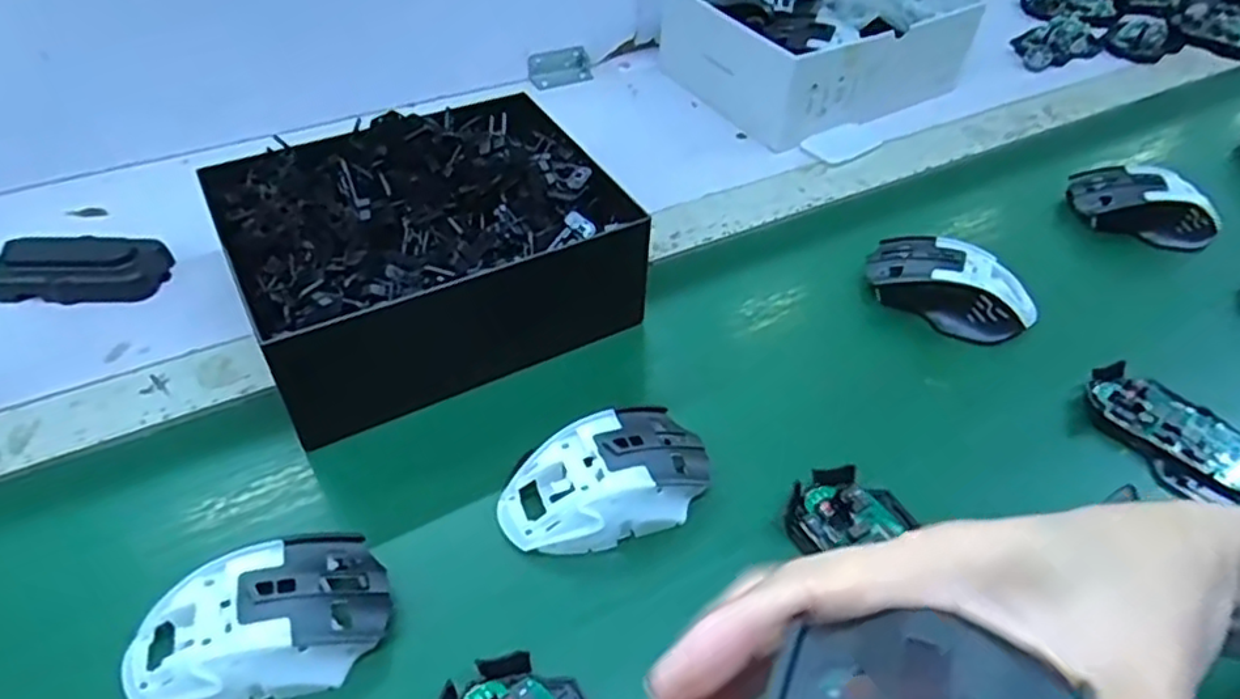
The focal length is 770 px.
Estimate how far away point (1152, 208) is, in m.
0.60
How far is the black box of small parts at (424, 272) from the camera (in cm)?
50.1
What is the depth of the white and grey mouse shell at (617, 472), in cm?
41.5
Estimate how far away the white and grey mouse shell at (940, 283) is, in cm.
54.3
